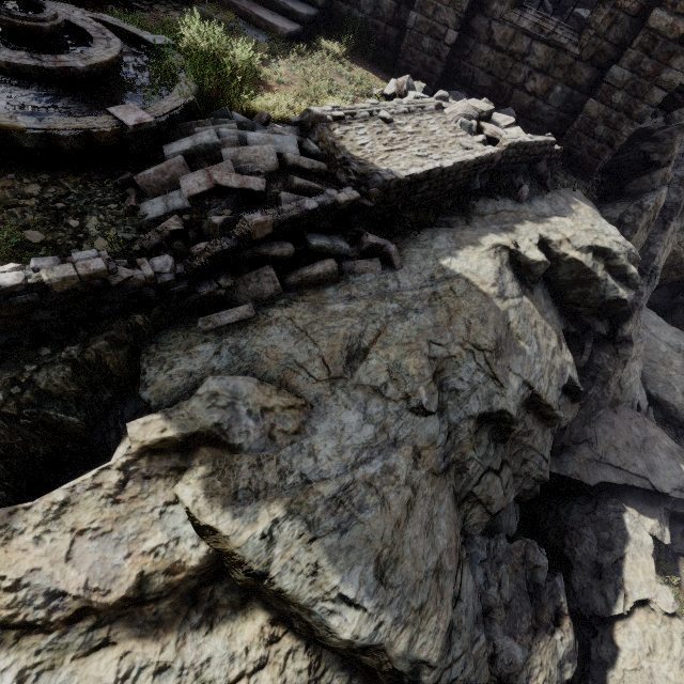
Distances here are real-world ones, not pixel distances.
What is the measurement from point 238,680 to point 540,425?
17.5 feet

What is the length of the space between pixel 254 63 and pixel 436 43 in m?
4.95

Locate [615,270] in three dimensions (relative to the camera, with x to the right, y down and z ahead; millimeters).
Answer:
(6291, -1637, 7879)

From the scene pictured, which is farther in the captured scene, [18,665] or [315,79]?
[315,79]

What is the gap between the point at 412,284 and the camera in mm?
5156

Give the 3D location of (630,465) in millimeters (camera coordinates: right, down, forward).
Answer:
(8317, 3564, 9875)

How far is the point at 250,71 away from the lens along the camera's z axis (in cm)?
720

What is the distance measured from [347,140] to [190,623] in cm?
643

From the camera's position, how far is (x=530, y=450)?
221 inches

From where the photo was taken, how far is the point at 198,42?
21.2ft

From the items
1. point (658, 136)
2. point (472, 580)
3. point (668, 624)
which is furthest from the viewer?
point (658, 136)

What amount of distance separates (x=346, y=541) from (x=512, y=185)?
796 centimetres

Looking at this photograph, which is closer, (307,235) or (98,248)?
(98,248)

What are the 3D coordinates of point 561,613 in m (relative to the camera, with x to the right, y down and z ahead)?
(3.44, 4.26, 5.36)

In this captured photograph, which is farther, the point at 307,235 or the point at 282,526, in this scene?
the point at 307,235

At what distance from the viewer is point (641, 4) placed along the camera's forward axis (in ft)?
23.8

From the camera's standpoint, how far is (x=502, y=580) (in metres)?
4.81

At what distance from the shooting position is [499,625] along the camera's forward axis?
14.8ft

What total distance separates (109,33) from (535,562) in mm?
10448

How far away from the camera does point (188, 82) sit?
5.48 meters

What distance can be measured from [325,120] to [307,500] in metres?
5.57

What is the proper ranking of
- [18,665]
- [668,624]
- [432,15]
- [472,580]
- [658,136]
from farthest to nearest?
1. [658,136]
2. [432,15]
3. [668,624]
4. [472,580]
5. [18,665]

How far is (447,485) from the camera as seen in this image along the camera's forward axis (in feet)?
13.6
